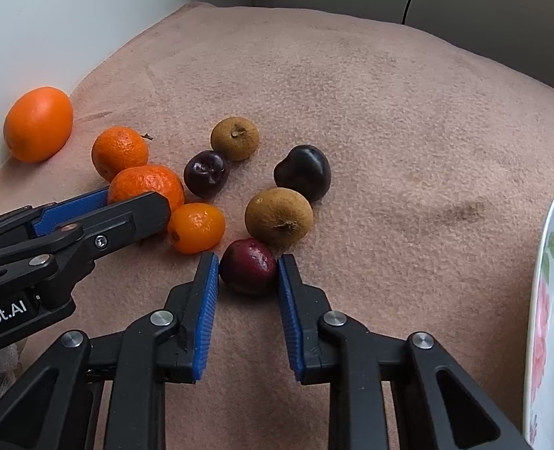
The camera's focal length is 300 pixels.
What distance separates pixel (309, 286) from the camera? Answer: about 10.1 centimeters
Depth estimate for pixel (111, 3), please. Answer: about 21.5 centimeters
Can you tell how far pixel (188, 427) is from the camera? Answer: about 9.9 centimeters
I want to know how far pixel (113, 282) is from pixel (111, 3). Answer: about 29.8 centimeters
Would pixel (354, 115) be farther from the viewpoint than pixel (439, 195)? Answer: yes
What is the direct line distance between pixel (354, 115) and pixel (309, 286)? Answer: about 11.3 centimeters
